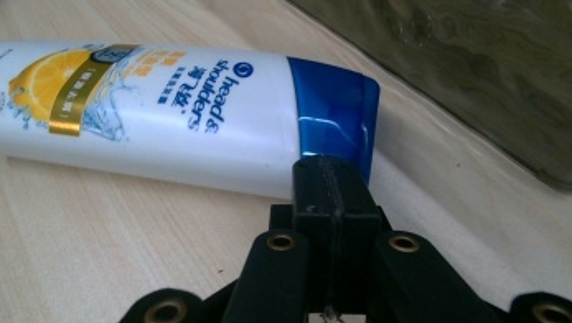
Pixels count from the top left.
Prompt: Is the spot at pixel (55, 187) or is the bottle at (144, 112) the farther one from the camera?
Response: the spot at pixel (55, 187)

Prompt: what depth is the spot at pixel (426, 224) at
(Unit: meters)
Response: roughly 0.125 meters

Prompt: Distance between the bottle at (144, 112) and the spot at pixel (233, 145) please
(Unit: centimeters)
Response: roughly 3.3 centimeters

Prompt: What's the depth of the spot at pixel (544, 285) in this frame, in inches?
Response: roughly 4.4 inches

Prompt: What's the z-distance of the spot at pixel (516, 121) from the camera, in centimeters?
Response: roughly 11.8 centimeters

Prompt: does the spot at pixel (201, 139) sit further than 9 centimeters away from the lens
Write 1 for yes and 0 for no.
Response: 1

